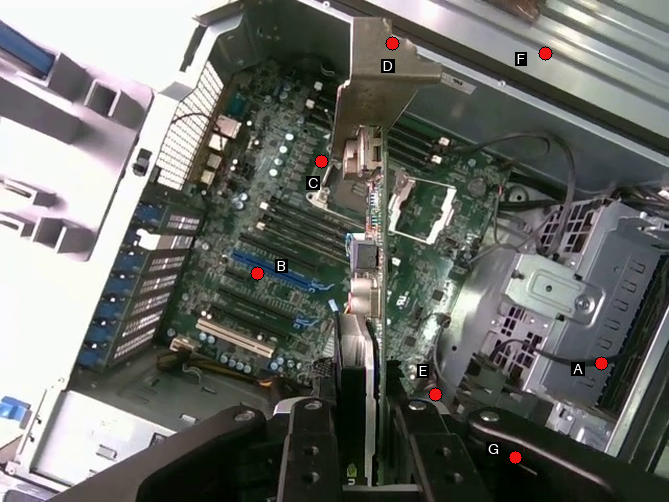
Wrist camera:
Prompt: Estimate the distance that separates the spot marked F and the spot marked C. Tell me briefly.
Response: Around 29.7 centimeters.

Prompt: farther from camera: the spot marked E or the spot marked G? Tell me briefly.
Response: The spot marked E is farther.

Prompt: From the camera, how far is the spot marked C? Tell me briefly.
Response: Roughly 44.0 centimeters from the viewpoint.

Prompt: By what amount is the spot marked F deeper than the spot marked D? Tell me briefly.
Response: By about 36.7 centimeters.

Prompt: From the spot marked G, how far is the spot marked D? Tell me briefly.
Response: 10.8 centimeters or so.

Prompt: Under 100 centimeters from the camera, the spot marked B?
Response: yes

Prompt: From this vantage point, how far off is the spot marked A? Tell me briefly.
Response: Somewhere near 37.0 centimeters.

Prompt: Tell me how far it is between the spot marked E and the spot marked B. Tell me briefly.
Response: Roughly 23.5 centimeters in a straight line.

